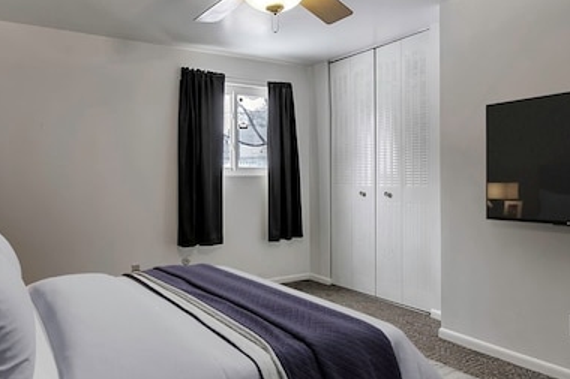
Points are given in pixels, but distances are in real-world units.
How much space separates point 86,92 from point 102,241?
52.3 inches

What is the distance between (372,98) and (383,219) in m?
1.21

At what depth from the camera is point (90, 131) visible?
390 cm

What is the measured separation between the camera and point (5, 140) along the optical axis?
3.53 metres

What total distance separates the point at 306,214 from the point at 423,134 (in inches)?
67.7

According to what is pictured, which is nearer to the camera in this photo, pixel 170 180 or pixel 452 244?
pixel 452 244

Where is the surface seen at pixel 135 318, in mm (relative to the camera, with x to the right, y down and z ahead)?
(-574, 494, 1696)

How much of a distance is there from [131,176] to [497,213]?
299cm

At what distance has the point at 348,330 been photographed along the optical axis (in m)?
1.73

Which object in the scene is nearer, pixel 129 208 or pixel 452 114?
pixel 452 114

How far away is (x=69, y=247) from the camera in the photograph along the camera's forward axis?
380 centimetres

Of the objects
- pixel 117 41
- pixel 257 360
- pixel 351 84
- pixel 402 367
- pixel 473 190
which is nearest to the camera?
pixel 257 360

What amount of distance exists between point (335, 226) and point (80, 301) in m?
3.58

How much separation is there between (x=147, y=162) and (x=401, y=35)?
2591 mm

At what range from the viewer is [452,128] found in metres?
3.47

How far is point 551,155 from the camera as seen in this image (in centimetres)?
283

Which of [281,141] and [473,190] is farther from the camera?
[281,141]

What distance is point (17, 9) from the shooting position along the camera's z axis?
3254 millimetres

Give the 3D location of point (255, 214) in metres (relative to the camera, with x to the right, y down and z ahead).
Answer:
(-0.33, 0.28, 4.95)

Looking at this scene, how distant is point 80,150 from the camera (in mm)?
3851

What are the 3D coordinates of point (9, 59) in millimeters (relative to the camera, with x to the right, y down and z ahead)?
(-2225, -1053, 3526)

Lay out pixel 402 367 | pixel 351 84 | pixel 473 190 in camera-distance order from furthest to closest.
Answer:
1. pixel 351 84
2. pixel 473 190
3. pixel 402 367

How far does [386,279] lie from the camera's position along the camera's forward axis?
4551 mm
